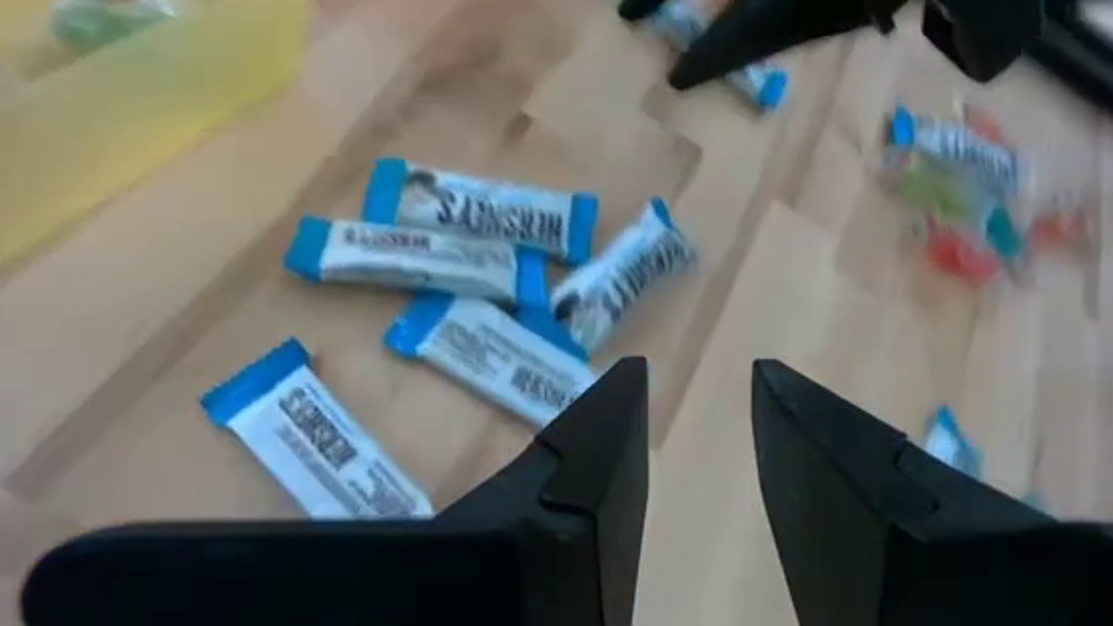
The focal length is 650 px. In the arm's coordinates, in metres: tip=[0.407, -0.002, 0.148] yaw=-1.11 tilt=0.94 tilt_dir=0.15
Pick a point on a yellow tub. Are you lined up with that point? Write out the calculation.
Yellow tub: pixel (108, 108)
Going straight down, the gripper lands at: (517, 521)
Error right in the image ~ -0.146 m
Error up in the image ~ 0.104 m
Image right, in the arm's axes = (cos(yaw), sin(yaw)) = (cos(-1.11), sin(-1.11)) = (0.445, -0.896)
Image up, in the arm's axes = (-sin(yaw), cos(yaw)) = (0.896, 0.445)
Move = error right * image right + error up * image up = -0.146 * (0.445, -0.896) + 0.104 * (0.896, 0.445) = (0.028, 0.177) m
Goal = tip + move = (0.407, -0.002) + (0.028, 0.177) = (0.435, 0.175) m
Distance to move = sqrt(0.028**2 + 0.177**2) = 0.179 m
Lined up (within 0.02 m)? 0.179 >= 0.02, so no
